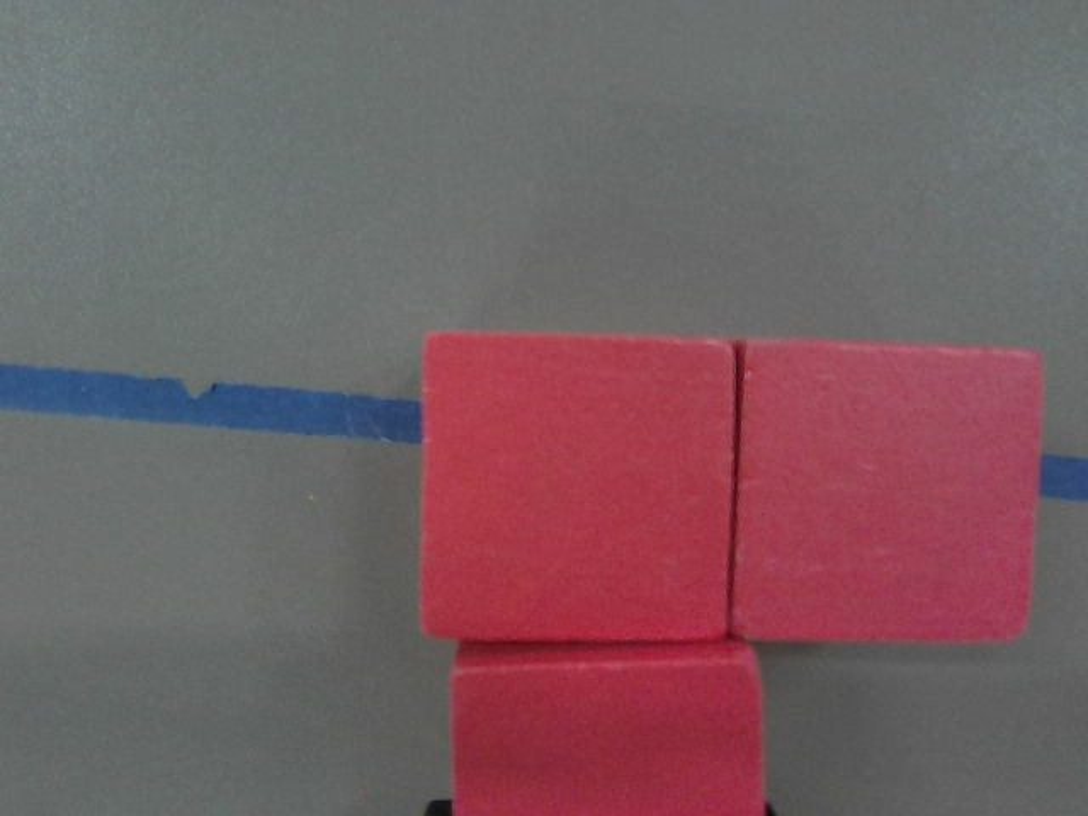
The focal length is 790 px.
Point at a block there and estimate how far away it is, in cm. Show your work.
Location: (889, 480)
Opposite edges: (739, 489), (1036, 498)
Apparent size = sqrt((1036 - 739)**2 + (498 - 489)**2) = 297 px
Actual size ~ 5.1 cm
Depth = focal length * actual size / apparent size = 790 * 5.1 / 297 = 13.6 cm
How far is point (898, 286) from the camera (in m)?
0.179
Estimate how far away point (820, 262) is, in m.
0.178
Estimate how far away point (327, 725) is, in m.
0.178
